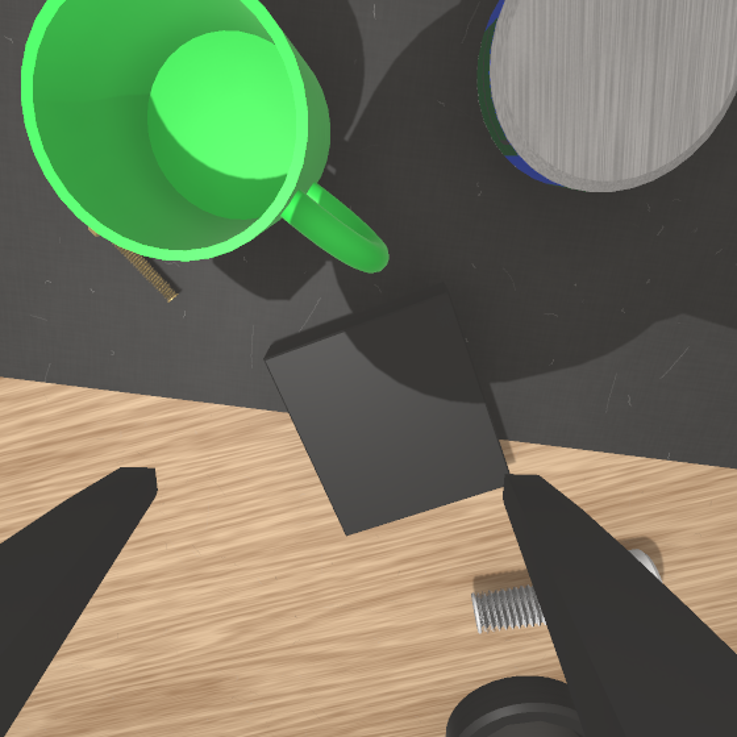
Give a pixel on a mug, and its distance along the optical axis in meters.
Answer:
(183, 128), 0.227 meters

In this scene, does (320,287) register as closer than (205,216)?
No

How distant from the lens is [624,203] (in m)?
0.24

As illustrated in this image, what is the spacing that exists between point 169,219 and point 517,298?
14.6 cm

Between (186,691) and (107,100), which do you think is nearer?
(107,100)

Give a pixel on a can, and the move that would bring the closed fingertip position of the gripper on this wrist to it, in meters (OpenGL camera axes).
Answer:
(606, 86), offset (0.088, 0.120, -0.057)

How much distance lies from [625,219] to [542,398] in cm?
8.5

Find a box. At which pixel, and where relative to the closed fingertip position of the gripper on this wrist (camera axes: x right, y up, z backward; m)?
(390, 409), offset (0.018, 0.009, -0.114)

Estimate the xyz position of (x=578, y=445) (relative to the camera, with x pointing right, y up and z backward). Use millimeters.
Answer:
(101, -37, -278)

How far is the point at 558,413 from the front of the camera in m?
0.27

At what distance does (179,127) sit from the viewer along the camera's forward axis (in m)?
0.23

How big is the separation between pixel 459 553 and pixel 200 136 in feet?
0.76

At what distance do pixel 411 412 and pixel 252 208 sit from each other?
108 millimetres

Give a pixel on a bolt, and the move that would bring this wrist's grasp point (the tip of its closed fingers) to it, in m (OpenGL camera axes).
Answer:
[145, 270], offset (-0.084, 0.067, -0.107)

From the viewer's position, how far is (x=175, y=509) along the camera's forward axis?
29.3cm

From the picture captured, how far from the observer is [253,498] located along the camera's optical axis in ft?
0.95

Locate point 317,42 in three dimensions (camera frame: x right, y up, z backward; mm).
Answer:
(-19, 123, -220)

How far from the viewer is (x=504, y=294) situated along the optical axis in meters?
0.25

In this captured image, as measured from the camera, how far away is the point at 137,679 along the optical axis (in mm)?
333

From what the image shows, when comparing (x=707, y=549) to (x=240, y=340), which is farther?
(x=707, y=549)

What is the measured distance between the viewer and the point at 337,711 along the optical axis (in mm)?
340
